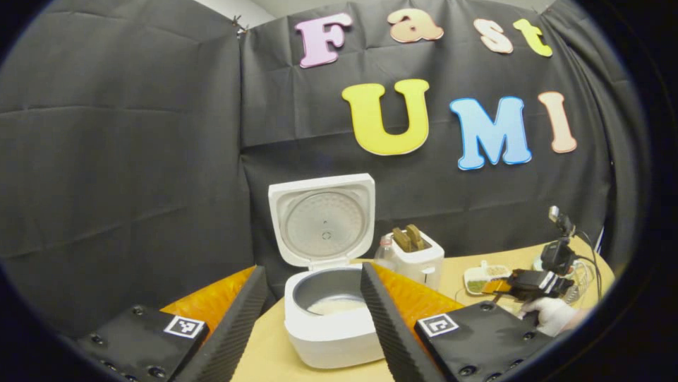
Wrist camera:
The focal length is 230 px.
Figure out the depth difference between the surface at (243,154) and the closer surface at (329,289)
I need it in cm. 37.9 cm
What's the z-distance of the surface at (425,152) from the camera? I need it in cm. 83.4 cm
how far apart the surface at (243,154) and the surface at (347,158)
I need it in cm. 49.6 cm
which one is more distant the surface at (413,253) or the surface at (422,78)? the surface at (422,78)
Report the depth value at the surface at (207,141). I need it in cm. 80.3 cm
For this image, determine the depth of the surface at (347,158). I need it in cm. 90.4 cm
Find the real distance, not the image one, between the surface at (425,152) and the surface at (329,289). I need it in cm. 65.3 cm
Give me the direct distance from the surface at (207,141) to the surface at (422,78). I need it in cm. 96.0 cm
